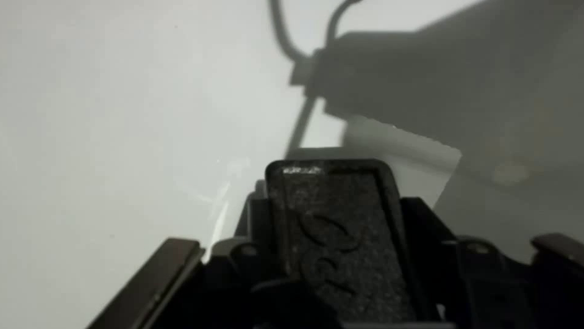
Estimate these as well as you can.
Now determine: the point at x=47, y=106 or the point at x=325, y=259, which is farther from the camera? point at x=47, y=106
i need the depth for the point at x=135, y=292
Report lengths in millimetres. Just the number. 100
How much extra depth does the point at x=35, y=125 have over the point at x=267, y=254 in millimetres? Just the number. 296
What's the camera's distance to the point at x=99, y=190 in millimetres? Just the number. 421
What's the distance to the point at x=50, y=212 from the camera position in millimetres? Just the number. 420
Distance from the point at x=325, y=259 to the point at x=50, y=212 in millimetres? Just the number. 370
